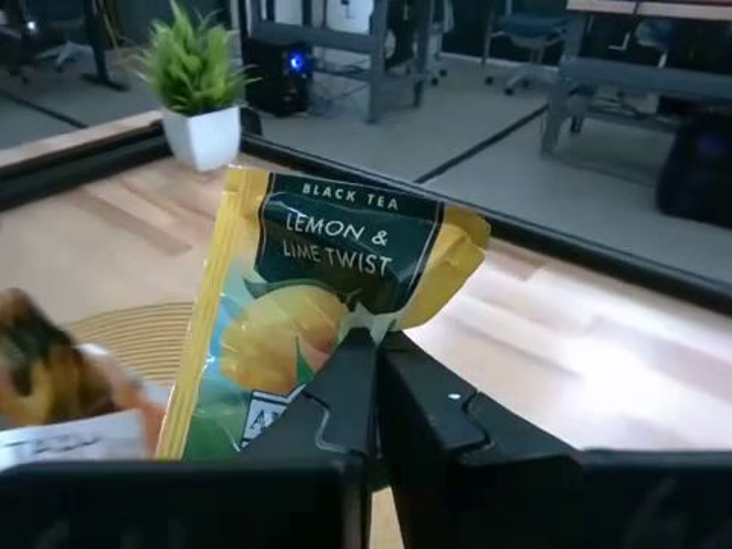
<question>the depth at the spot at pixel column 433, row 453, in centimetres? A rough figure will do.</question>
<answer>approximately 7cm</answer>
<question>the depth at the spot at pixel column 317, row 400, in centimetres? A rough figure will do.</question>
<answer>approximately 7cm</answer>
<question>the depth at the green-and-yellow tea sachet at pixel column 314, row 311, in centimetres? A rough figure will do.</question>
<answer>approximately 10cm</answer>
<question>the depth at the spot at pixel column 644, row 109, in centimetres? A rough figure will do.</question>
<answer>approximately 310cm</answer>
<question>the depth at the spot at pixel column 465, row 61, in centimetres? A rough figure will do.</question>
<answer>approximately 457cm</answer>
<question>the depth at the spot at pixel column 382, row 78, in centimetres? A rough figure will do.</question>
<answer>approximately 349cm</answer>
